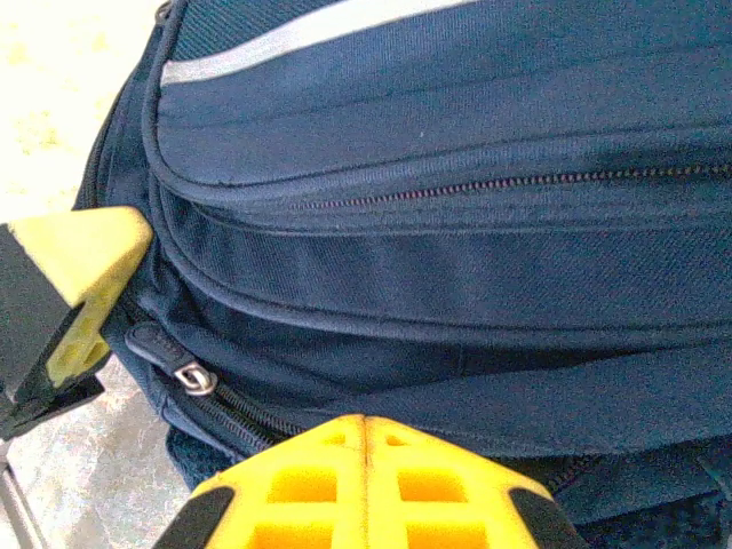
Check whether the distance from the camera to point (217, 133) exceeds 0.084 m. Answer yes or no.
yes

